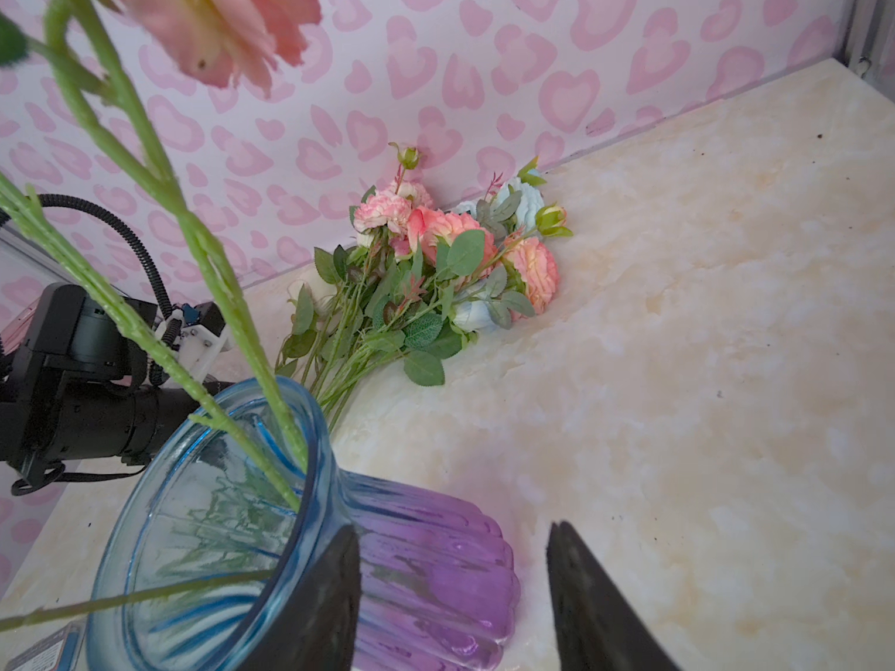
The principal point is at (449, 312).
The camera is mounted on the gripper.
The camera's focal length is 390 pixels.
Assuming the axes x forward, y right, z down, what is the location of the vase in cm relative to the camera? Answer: (16.7, -10.4, 7.9)
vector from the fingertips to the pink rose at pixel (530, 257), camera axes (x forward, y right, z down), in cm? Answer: (26.7, 7.4, -10.6)
